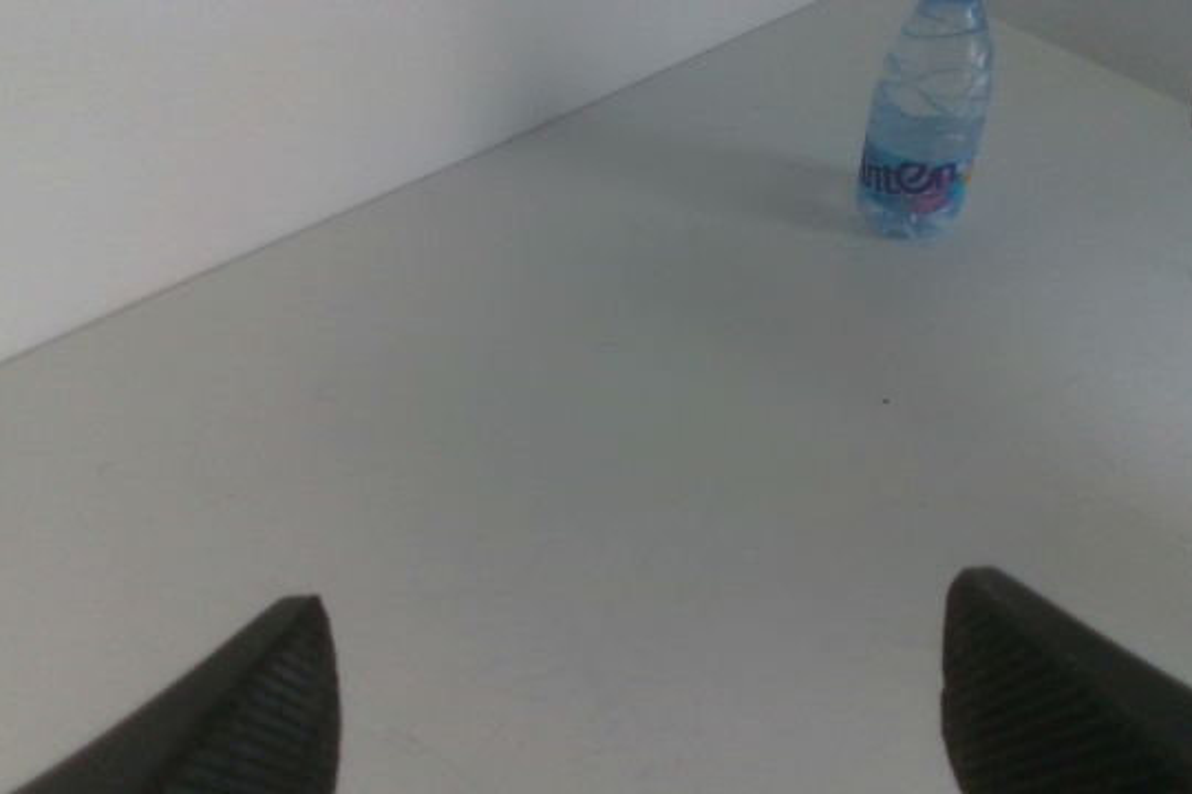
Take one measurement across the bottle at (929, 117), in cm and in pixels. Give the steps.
Real size ≈ 6.0 cm
Opposite edges: (873, 105), (981, 129)
Size in the image = √((981 − 873)² + (129 − 105)²) = 111 px
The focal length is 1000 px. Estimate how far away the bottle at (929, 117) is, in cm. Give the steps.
Depth = focal length × real size / size in the image = 1000 × 6.0 / 111 = 54.1 cm
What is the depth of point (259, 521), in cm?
49.3
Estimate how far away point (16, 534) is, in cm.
49.7
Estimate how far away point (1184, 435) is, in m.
0.496
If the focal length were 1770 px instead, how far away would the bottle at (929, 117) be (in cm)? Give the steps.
Depth = focal length × real size / size in the image = 1770 × 6.0 / 111 = 95.7 cm
